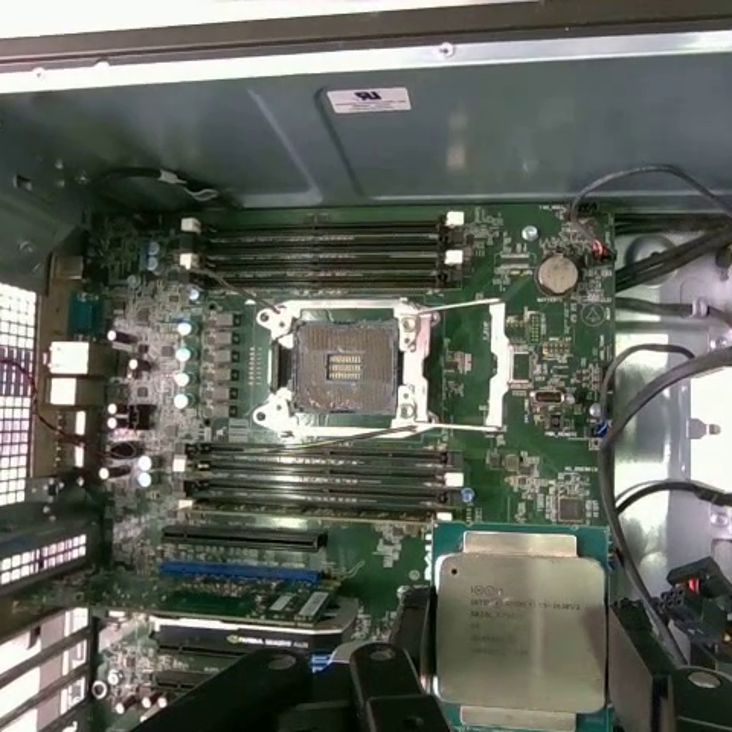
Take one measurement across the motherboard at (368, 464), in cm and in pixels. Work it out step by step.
Real span ≈ 27.9 cm
Endpoints: (78, 472), (595, 459)
Span in the image = √((595 − 78)² + (472 − 459)²) = 517 px
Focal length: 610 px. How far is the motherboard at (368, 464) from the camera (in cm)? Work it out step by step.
Distance from the camera = focal length × real span ÷ span in the image = 610 × 27.9 ÷ 517 = 32.9 cm
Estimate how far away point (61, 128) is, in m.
0.250
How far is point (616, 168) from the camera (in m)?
0.270
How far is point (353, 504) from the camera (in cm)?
31.4
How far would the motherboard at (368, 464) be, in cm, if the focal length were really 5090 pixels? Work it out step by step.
Distance from the camera = focal length × real span ÷ span in the image = 5090 × 27.9 ÷ 517 = 274.7 cm
